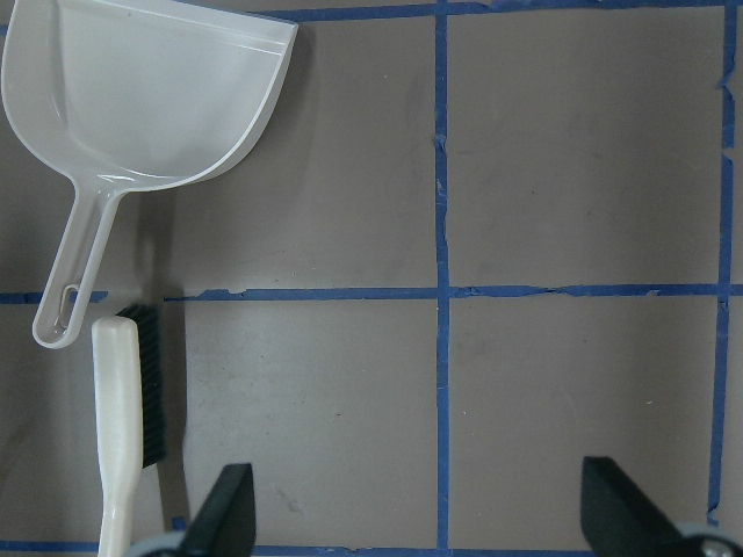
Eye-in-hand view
Whether the dustpan is to the gripper's right.

No

Left of the end effector or right of it, where's the handle at [58, 322]?

Left

Which direction, up or down in its own view, must the hand go to point right at the dustpan?

Up

Say the depth of the handle at [58, 322]. Give it in cm.

40.5 centimeters

